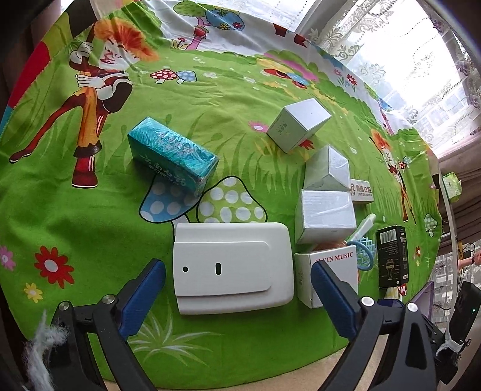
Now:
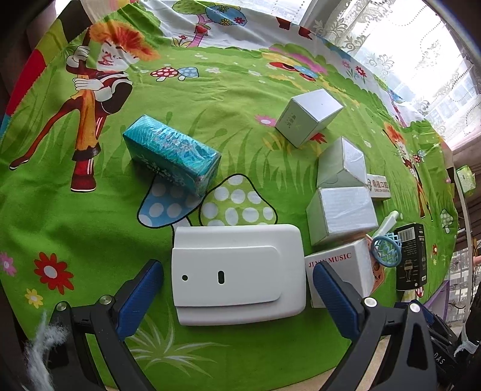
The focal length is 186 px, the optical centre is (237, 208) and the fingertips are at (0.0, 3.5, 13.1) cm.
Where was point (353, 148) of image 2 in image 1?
[338, 155]
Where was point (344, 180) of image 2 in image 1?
[329, 184]
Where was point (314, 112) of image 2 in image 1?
[304, 120]
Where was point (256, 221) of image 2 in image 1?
[248, 220]
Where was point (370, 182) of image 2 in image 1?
[354, 186]
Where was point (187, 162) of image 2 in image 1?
[189, 164]
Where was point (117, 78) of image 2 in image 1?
[117, 77]
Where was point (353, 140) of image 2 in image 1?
[340, 147]
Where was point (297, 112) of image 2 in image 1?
[288, 120]
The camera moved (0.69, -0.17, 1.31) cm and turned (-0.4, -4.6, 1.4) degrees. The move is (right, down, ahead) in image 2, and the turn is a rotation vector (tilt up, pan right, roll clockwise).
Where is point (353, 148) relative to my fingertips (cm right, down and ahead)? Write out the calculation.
In image 1: (338, 155)
Lens distortion: too large to triangulate
Depth ≈ 14.5 cm
Right of the camera ≈ 11.0 cm
Down from the camera ≈ -5.6 cm
Offset = (right, down, depth) - fingertips = (11.0, -5.6, 14.5) - (0.0, 3.5, 13.1) = (11.0, -9.1, 1.4) cm
Between the fingers? no
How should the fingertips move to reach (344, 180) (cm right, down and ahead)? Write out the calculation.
In image 1: (329, 184)
Lens distortion: too large to triangulate
Depth ≈ 13.8 cm
Right of the camera ≈ 9.2 cm
Down from the camera ≈ -2.3 cm
Offset = (right, down, depth) - fingertips = (9.2, -2.3, 13.8) - (0.0, 3.5, 13.1) = (9.2, -5.8, 0.7) cm
Between the fingers? no
